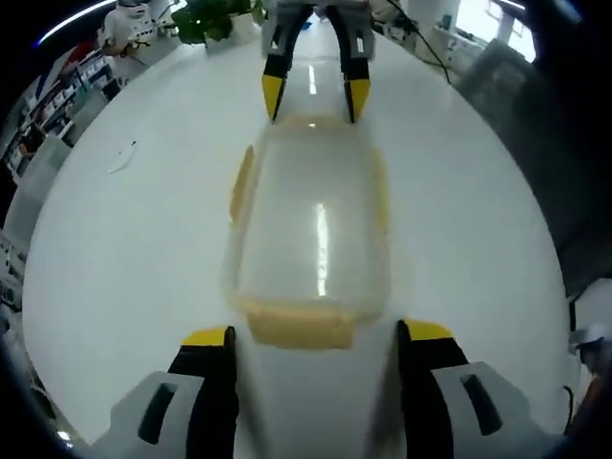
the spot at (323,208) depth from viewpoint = 16 cm
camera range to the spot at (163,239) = 16 cm
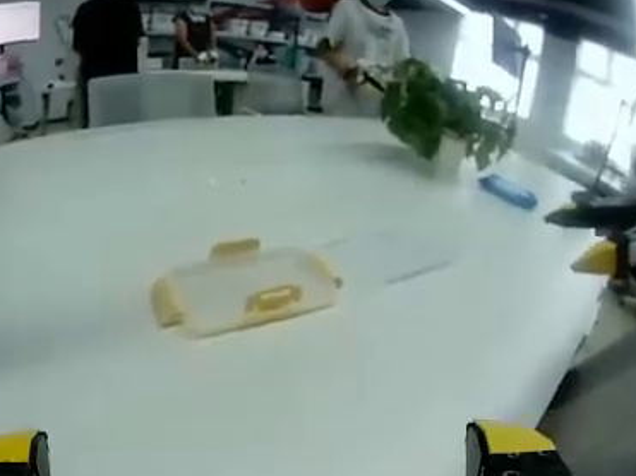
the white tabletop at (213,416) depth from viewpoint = 24 cm
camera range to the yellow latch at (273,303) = 34 cm
